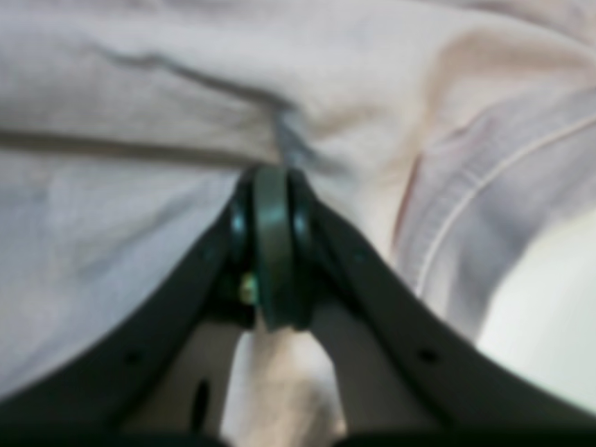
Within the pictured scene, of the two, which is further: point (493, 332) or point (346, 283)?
point (493, 332)

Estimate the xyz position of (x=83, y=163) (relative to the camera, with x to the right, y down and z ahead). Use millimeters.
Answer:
(-60, -17, 104)

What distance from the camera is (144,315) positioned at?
6.6 centimetres

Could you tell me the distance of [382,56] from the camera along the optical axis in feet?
0.36

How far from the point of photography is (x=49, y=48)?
90 mm

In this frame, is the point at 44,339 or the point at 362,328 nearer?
the point at 362,328

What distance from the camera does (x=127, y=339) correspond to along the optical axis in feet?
0.20

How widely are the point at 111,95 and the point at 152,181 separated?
25mm

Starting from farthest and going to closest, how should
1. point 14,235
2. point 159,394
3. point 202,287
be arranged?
point 14,235
point 202,287
point 159,394

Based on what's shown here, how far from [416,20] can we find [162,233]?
9.5cm

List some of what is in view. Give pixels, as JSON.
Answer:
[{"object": "hemmed sleeve cuff", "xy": [506, 183]}]

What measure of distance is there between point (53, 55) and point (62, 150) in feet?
0.08

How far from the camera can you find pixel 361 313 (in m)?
0.07

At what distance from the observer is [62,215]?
106 millimetres

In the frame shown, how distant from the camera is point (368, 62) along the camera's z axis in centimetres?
11.0

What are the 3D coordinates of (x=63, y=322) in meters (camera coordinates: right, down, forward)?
(-0.071, 0.030, 0.112)

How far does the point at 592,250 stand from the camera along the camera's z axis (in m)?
0.13

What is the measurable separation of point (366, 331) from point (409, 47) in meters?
0.09
